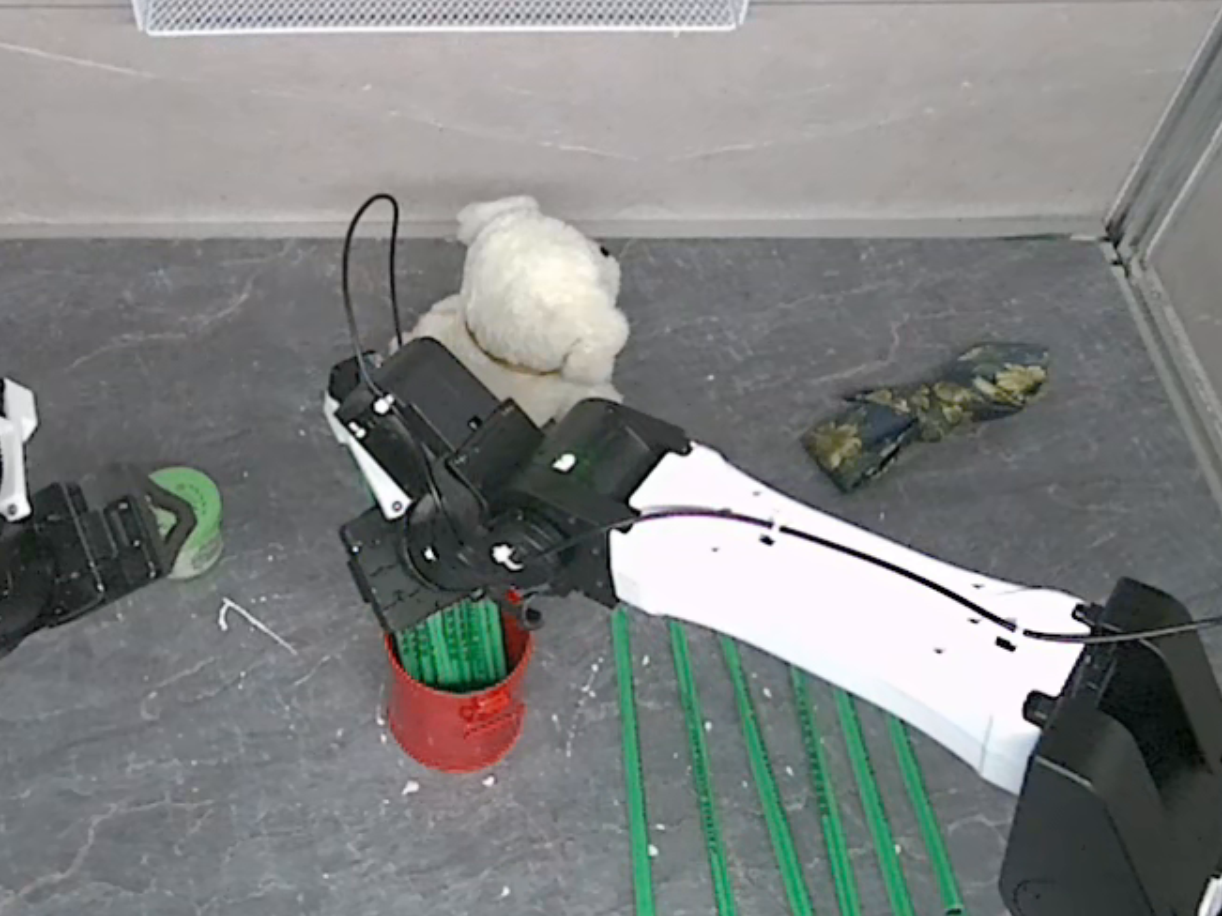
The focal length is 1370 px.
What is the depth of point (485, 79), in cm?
113.9
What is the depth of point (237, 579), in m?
1.010
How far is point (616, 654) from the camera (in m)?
0.967
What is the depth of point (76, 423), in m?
1.108
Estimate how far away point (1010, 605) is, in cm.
50.9
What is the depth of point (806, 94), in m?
1.154
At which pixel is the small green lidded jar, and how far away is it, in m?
(192, 487), 1.002 m
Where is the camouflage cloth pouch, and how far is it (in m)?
(851, 447), 1.067 m
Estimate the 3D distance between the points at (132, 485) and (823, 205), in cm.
78.6
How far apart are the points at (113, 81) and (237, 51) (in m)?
0.114
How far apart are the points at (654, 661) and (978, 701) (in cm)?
48.3
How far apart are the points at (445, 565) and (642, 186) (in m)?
0.631
